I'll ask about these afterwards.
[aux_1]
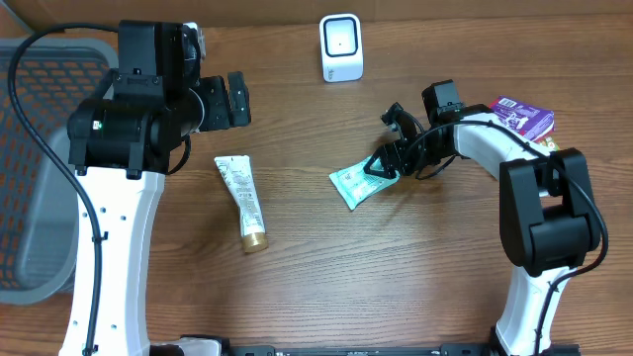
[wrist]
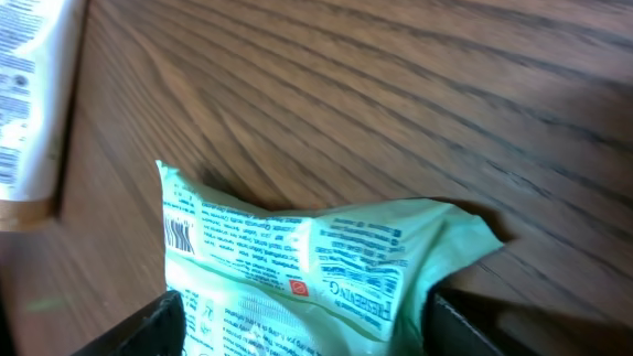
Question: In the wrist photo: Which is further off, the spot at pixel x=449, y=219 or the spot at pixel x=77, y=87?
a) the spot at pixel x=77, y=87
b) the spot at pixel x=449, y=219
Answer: a

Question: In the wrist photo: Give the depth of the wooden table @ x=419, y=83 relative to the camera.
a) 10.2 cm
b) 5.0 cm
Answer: a

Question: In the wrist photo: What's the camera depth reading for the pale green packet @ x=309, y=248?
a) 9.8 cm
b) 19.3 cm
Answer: a

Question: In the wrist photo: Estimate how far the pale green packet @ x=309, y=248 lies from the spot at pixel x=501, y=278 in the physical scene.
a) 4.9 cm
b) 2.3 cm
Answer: a

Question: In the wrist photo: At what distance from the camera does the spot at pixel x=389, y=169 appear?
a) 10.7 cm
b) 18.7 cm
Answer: a

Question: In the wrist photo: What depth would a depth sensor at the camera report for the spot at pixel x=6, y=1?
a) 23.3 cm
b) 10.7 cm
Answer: a

